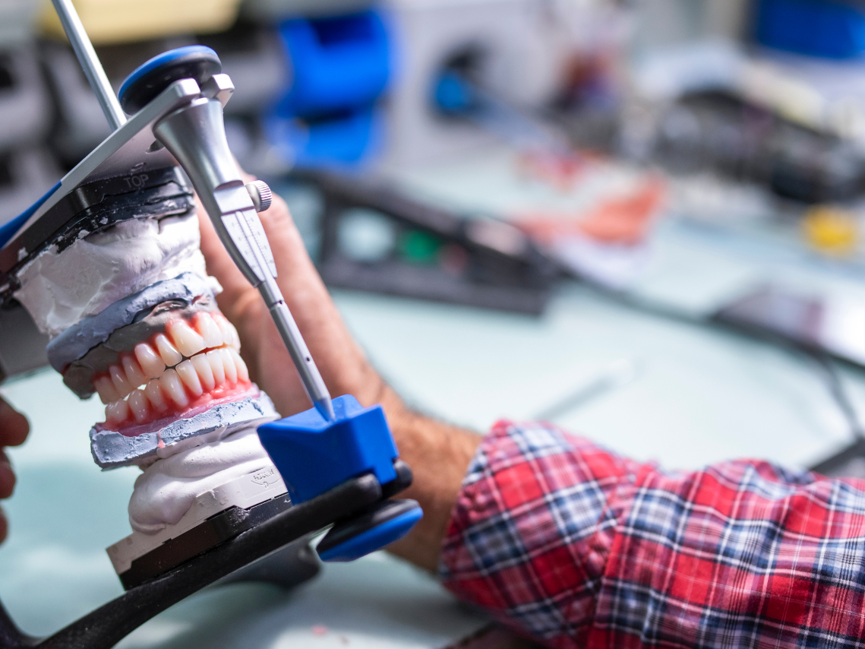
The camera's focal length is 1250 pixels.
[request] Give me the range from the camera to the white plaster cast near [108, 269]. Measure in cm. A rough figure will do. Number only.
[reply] 43
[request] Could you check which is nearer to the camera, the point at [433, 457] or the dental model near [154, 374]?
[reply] dental model near [154, 374]
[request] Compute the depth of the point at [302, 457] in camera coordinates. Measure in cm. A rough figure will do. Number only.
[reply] 41
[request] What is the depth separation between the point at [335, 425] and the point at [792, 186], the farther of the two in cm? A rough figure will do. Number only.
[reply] 62
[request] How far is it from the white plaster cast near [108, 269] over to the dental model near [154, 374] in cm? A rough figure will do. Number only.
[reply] 4
